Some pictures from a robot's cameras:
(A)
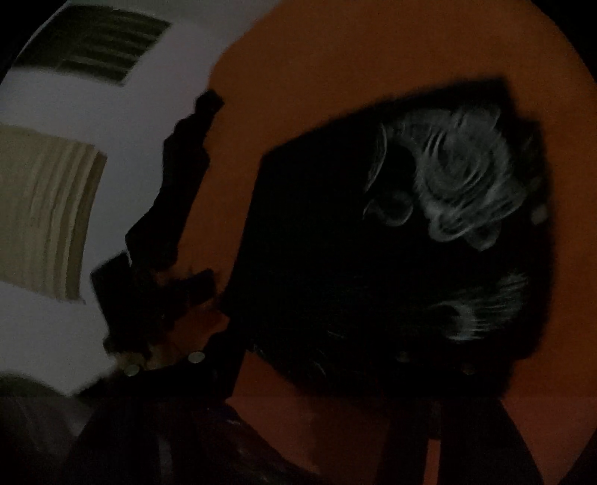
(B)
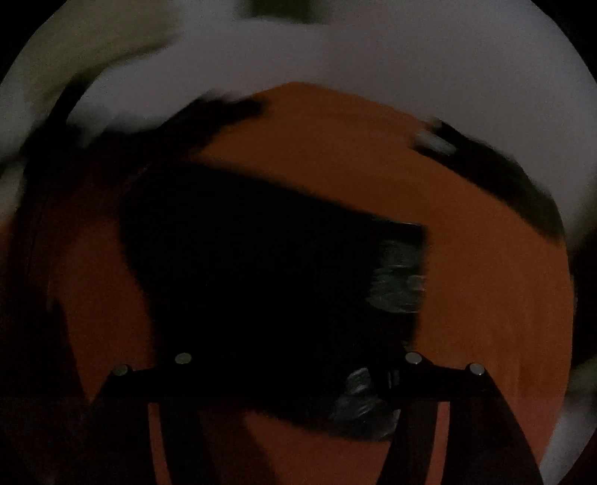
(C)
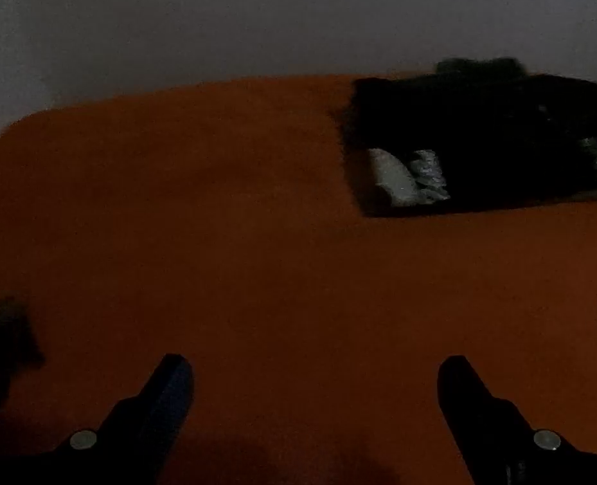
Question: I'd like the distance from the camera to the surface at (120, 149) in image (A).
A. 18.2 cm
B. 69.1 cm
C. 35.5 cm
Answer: B

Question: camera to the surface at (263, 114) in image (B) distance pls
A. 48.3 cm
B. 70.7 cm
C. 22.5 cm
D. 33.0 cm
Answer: B

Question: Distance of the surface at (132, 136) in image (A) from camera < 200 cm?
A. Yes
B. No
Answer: A

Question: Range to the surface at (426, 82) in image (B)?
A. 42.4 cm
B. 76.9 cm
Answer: B

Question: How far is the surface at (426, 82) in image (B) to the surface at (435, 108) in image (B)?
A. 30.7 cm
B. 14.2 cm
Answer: B

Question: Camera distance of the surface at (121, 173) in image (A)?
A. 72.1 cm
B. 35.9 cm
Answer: A

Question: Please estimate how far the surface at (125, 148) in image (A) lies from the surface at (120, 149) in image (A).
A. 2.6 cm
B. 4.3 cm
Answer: A

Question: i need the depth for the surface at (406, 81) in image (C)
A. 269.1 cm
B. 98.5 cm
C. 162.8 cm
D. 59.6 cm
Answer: D

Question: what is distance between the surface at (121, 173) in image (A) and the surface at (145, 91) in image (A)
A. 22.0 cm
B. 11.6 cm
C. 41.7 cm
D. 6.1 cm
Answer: C

